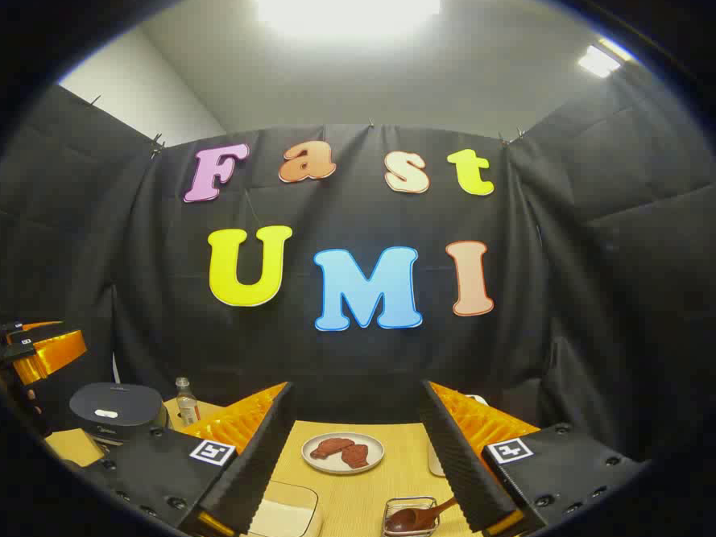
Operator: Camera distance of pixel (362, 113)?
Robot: Approx. 1703 mm.
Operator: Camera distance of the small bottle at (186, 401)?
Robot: Approx. 490 mm.
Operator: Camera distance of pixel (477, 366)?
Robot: Approx. 781 mm.
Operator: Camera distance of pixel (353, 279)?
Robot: Approx. 830 mm.
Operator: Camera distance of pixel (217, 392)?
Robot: Approx. 718 mm.
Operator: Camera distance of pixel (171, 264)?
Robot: Approx. 774 mm.
